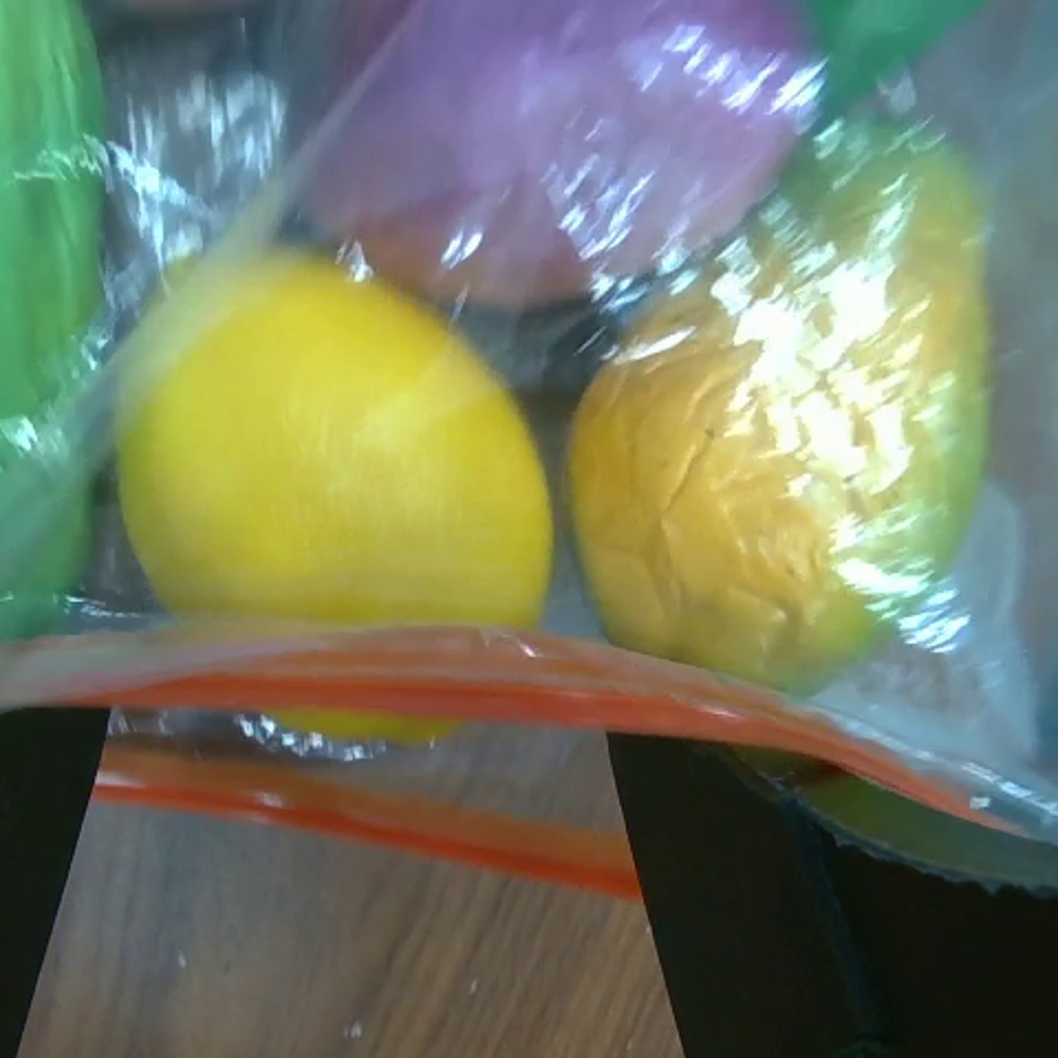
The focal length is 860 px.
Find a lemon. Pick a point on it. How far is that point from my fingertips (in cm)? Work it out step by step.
Where the fingertips would meet: at (354, 678), depth ≈ 14.8 cm
Lemon: at (331, 463), depth ≈ 12.5 cm
Forward = object depth − fingertip depth = 12.5 − 14.8 = -2.3 cm
Right of the fingertips ≈ -0.2 cm
Down from the fingertips ≈ -3.5 cm
Straight-line distance = √(forward² + right² + down²) = √((-2.3)² + (-0.2)² + (-3.5)²) = 4.2 cm
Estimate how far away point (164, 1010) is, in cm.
19.0
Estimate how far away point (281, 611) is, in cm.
12.9
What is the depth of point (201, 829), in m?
0.184
